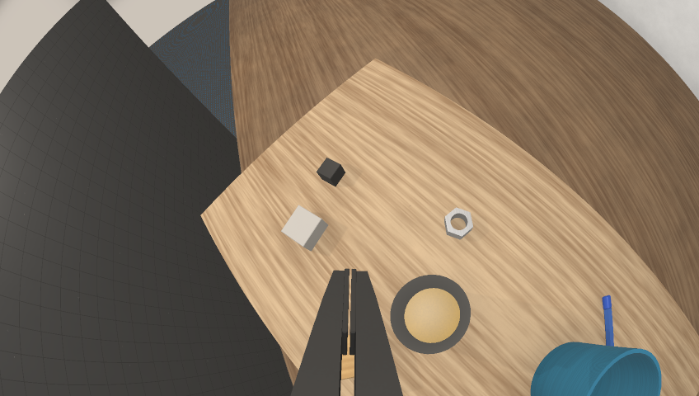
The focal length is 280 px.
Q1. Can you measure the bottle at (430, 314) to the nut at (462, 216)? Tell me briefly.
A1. Straight line: 15.0 cm.

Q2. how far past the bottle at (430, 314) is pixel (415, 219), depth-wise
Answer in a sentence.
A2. It's 14.5 cm farther away.

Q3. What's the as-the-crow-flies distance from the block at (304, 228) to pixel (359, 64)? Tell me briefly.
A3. roughly 26.1 cm

